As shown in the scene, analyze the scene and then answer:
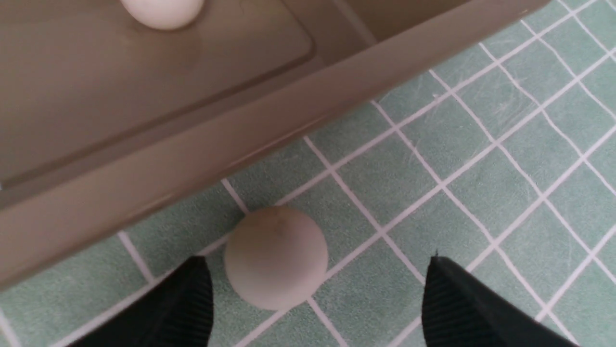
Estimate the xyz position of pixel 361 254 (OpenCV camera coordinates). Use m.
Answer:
(0.024, 0.035, 0.204)

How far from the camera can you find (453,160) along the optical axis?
9.46 inches

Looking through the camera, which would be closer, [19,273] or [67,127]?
[19,273]

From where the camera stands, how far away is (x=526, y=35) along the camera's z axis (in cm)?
30.2

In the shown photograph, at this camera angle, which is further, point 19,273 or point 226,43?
point 226,43

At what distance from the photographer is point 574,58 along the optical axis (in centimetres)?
30.5

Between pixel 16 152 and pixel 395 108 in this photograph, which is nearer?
pixel 16 152

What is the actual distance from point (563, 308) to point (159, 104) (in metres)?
0.224

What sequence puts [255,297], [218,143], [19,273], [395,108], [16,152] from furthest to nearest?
[395,108], [16,152], [255,297], [218,143], [19,273]

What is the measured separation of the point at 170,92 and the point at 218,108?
0.024m

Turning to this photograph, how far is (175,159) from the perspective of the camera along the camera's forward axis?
0.103 metres

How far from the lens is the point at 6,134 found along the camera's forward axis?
18.3 cm

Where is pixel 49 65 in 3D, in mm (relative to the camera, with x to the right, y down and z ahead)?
(-120, -52, 202)

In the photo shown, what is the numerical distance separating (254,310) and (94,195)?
102 millimetres

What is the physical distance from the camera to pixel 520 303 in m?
0.215

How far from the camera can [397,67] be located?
13.6 cm

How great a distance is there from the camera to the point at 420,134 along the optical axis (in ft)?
0.794

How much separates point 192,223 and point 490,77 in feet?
0.668

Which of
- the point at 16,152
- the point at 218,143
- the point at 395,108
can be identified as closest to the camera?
the point at 218,143

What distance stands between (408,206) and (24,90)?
0.613 feet

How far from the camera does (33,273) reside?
0.089m

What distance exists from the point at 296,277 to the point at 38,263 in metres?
0.088

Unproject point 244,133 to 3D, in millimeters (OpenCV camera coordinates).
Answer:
(-17, -12, 110)
